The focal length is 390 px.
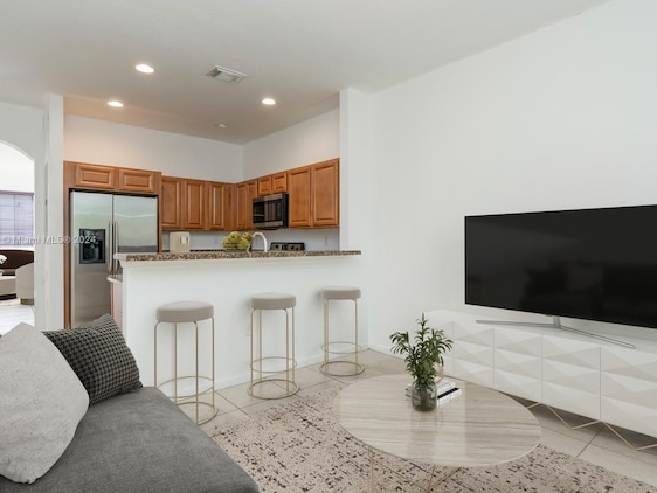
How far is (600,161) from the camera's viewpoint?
9.08 feet

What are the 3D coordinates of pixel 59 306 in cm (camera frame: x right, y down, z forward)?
(-299, 67, 430)

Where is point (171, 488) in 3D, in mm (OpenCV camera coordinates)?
(-478, 735, 1190)

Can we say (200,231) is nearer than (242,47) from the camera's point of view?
No

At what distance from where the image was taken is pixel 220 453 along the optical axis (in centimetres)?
141

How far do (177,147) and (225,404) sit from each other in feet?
14.1

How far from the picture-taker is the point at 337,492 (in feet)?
6.20

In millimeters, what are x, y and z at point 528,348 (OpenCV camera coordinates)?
(1348, 687, 2677)

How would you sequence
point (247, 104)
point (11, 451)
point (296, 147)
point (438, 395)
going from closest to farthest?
1. point (11, 451)
2. point (438, 395)
3. point (247, 104)
4. point (296, 147)

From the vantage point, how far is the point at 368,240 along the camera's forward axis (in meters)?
4.40

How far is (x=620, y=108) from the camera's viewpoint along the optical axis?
2671mm

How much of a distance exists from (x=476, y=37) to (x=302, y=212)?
2.68m

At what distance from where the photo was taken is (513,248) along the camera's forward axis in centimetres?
297

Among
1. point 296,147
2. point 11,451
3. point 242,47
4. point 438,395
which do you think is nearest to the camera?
point 11,451

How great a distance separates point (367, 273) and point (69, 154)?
405 cm

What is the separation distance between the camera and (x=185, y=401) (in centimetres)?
299

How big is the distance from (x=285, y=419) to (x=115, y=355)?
126cm

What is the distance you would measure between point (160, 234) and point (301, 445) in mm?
3759

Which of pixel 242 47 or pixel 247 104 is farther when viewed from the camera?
pixel 247 104

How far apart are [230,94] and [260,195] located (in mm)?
1801

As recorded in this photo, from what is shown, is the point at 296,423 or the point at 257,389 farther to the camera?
the point at 257,389

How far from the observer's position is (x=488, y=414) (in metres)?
1.78

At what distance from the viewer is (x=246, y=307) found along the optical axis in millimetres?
3441
